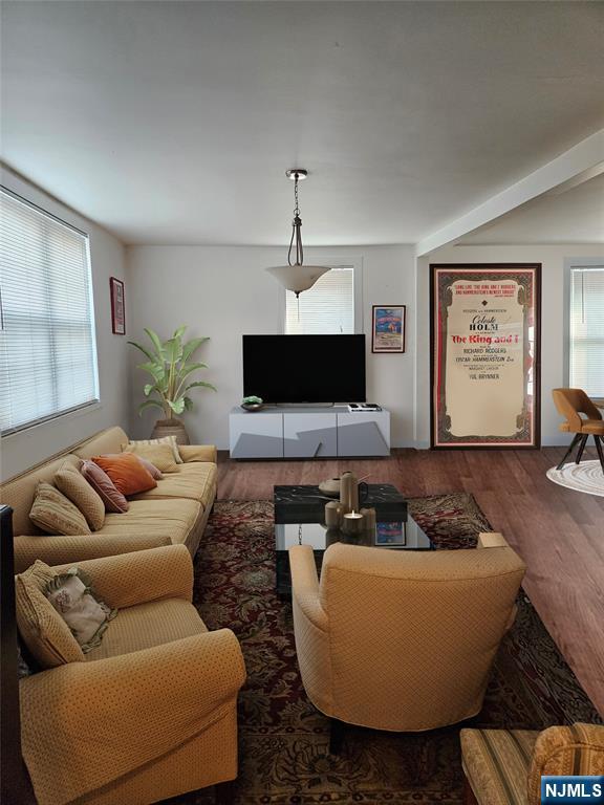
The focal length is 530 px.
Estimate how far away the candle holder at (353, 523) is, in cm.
295.3
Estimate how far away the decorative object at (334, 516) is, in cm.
307.5
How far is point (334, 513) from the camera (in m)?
3.025
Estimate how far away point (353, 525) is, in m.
2.900
